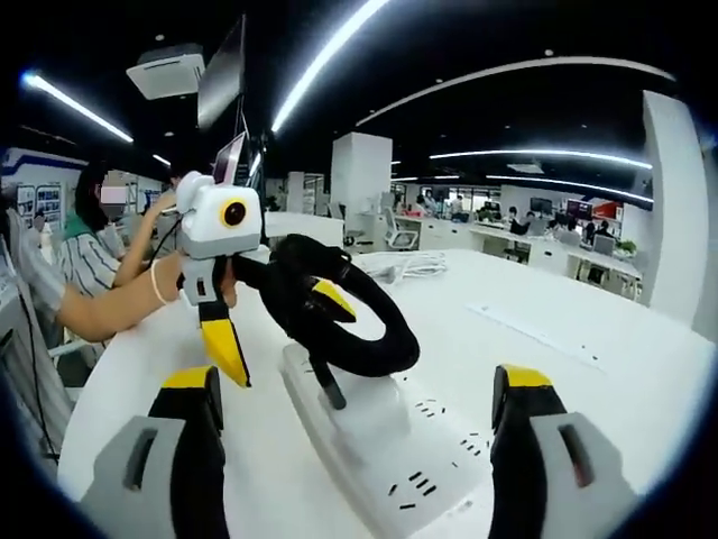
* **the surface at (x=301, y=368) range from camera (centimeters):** 19.3
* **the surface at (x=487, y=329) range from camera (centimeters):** 31.1
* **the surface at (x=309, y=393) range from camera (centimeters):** 16.6
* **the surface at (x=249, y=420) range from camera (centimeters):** 15.1
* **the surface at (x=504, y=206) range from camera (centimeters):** 473.0
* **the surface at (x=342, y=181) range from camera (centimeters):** 470.0
